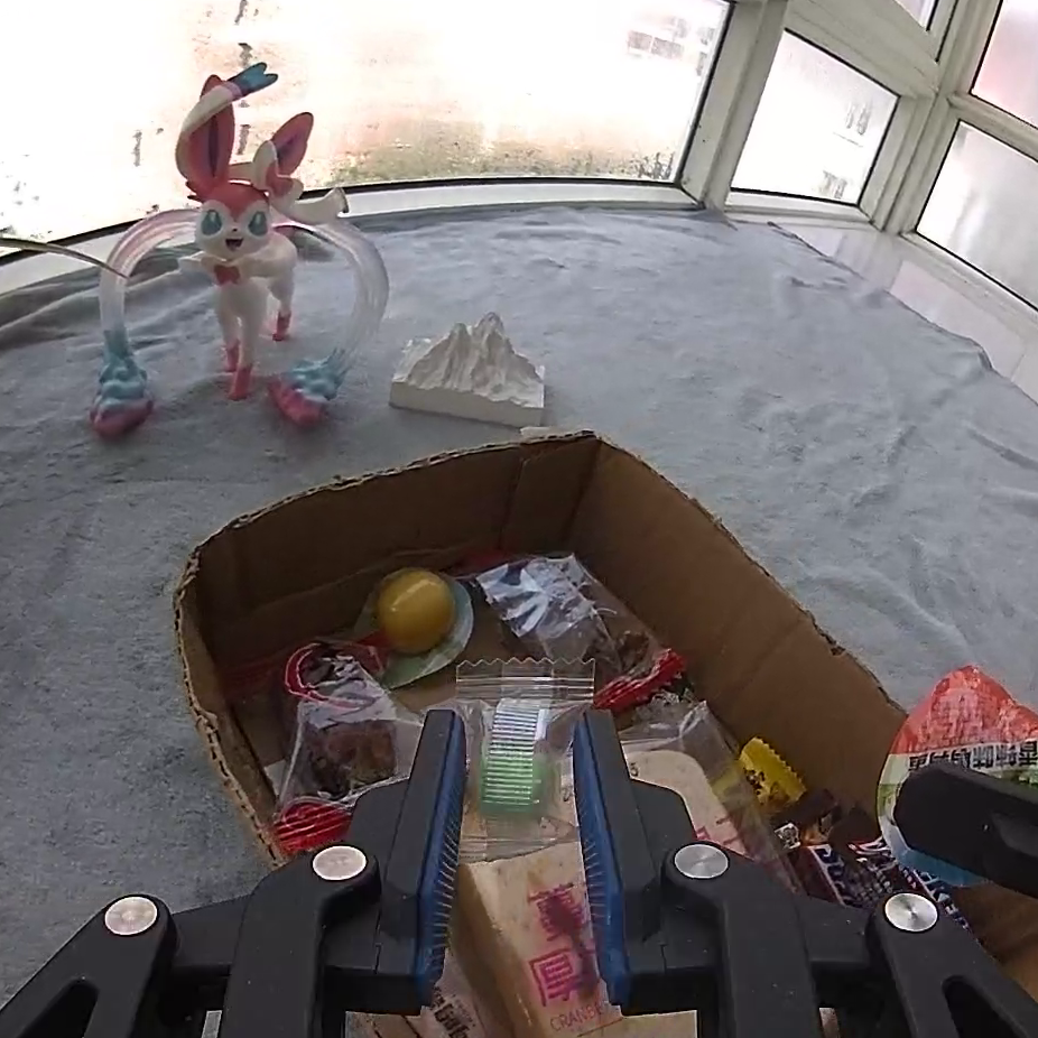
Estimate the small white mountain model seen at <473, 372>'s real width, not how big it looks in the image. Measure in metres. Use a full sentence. From the image, the width of the small white mountain model seen at <473, 372> is estimated at 0.054 m.
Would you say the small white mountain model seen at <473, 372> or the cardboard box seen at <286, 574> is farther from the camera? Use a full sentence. Checking the small white mountain model seen at <473, 372> against the cardboard box seen at <286, 574>, the farther from the camera turns out to be the small white mountain model.
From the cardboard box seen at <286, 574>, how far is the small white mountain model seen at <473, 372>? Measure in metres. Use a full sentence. The estimated distance from the small white mountain model seen at <473, 372> to the cardboard box seen at <286, 574> is 0.183 m.
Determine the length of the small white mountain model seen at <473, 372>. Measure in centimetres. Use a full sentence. The estimated length of the small white mountain model seen at <473, 372> is 7.8 cm.
